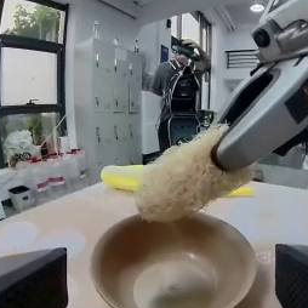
How far off is the spot at (91, 130) from whoever took this picture? A rough figure will do.
Answer:
2.3 metres.
Need to know the nearer one: the spot at (73, 70) or the spot at (255, 110).
Answer:
The spot at (255, 110).
The spot at (289, 215) is it farther from camera than the spot at (26, 89)? (Y/N)
Answer:
N.
Where along the depth axis is the spot at (302, 204), counting from the camera? A rough figure will do.
Answer:
0.3 metres.
Could you estimate how far the spot at (67, 38) is from the camera? A rough figure will do.
Answer:
2.4 metres.
